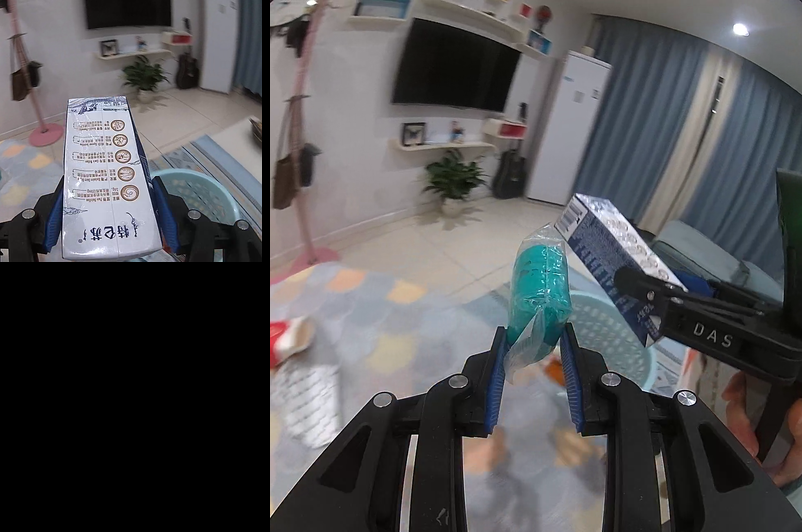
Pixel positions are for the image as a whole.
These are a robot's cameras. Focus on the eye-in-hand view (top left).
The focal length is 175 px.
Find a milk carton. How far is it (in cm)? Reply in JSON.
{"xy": [106, 178], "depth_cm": 10.5}
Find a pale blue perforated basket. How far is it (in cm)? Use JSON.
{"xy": [207, 189], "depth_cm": 36.4}
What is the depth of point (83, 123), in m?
0.132
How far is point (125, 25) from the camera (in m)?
1.506
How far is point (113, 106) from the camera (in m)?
0.145
